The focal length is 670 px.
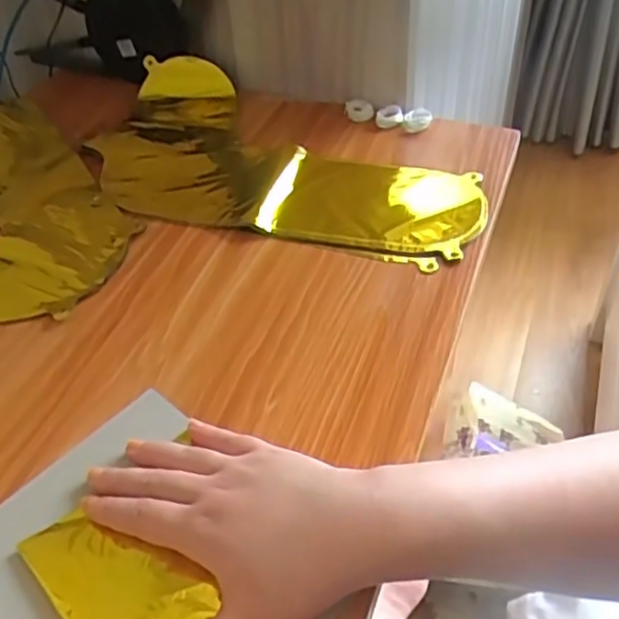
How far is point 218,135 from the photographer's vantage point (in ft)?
2.201

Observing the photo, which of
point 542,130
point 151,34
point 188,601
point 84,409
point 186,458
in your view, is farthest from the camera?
point 542,130

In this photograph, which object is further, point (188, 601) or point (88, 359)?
point (88, 359)

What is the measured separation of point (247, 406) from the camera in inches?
17.34

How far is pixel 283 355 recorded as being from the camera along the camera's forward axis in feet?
1.547

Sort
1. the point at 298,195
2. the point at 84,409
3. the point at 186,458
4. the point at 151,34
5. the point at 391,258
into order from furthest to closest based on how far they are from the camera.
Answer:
the point at 151,34 → the point at 298,195 → the point at 391,258 → the point at 84,409 → the point at 186,458

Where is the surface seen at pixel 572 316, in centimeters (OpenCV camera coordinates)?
(57.3, 1.4, 147.0)

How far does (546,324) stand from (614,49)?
0.823 metres

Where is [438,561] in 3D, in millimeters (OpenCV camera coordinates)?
(62, 122, 331)

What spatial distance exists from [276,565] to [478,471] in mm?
117

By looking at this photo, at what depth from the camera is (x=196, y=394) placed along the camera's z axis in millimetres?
451

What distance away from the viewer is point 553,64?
164.1cm

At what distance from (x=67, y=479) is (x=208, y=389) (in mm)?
102

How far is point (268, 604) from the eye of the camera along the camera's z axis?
0.329 meters

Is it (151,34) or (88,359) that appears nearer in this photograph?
(88,359)

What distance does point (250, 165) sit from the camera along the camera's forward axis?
2.234 feet

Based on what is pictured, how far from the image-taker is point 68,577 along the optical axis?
1.198ft

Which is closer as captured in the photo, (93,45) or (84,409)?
(84,409)

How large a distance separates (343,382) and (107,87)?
0.494m

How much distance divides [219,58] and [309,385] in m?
0.442

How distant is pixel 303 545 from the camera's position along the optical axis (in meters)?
0.332

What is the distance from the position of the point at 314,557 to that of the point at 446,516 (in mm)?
67

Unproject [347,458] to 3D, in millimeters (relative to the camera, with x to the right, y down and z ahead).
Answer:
(23, 91, 417)
